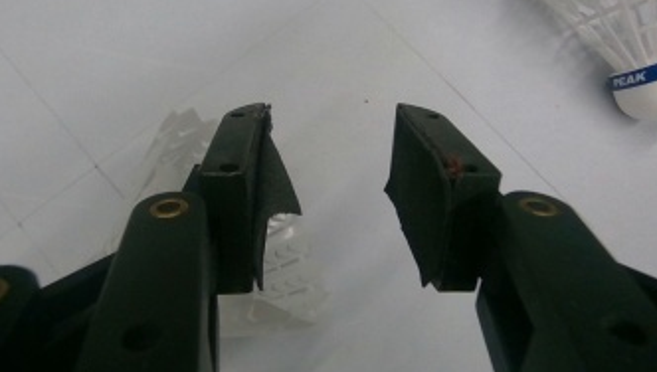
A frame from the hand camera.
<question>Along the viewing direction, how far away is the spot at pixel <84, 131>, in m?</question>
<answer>The spot at pixel <84, 131> sits about 0.147 m away.</answer>
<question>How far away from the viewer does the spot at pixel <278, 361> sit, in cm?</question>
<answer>Depth: 14.1 cm.</answer>
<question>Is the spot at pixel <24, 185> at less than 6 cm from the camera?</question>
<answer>nope</answer>
